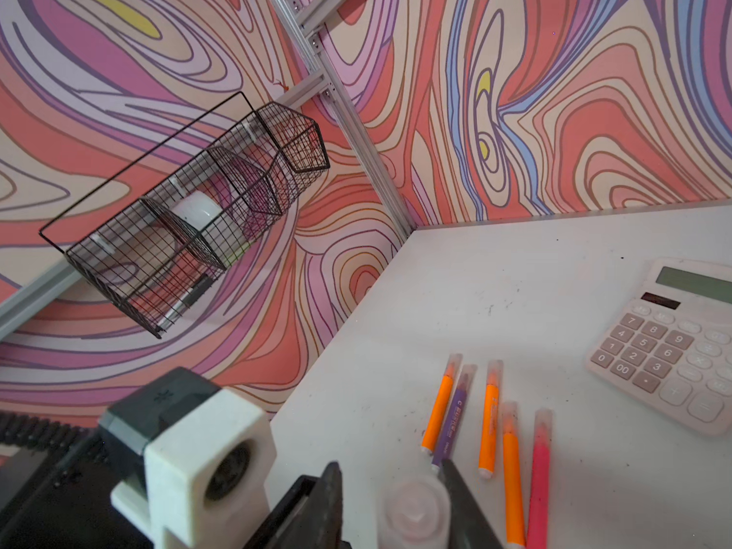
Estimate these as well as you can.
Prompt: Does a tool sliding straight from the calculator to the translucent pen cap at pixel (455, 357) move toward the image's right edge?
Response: No

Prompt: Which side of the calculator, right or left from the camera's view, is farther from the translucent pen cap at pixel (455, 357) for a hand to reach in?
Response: Right

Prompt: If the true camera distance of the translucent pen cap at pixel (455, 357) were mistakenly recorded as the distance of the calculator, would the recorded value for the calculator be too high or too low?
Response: Too high

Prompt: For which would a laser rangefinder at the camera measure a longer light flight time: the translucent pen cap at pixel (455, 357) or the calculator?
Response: The translucent pen cap

